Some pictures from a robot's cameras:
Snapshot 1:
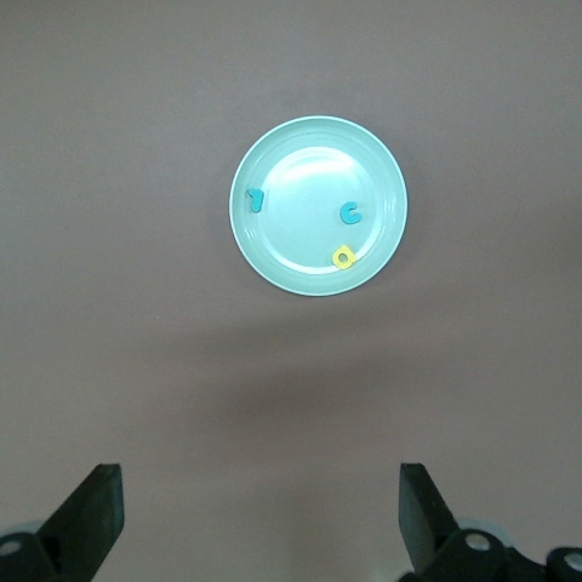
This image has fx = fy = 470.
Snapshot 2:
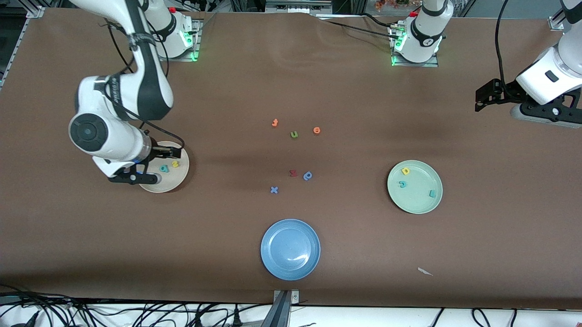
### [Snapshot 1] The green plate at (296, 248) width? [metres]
0.198 m

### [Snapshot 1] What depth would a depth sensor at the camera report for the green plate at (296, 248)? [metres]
0.549 m

